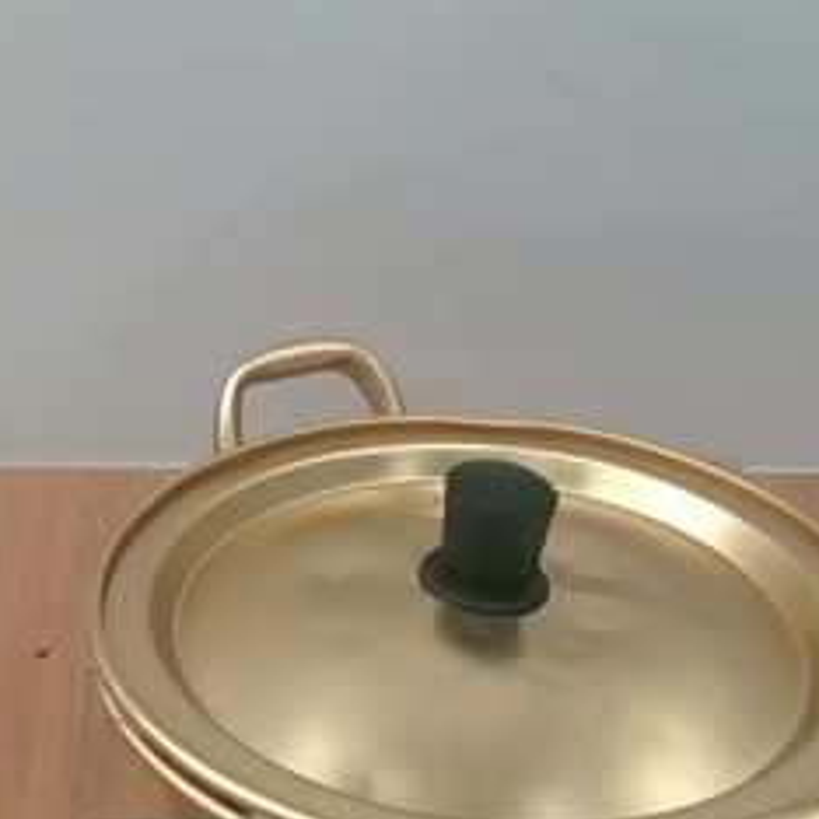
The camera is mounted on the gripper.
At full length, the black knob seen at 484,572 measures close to 3.2 cm.
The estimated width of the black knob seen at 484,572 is 2.1 cm.
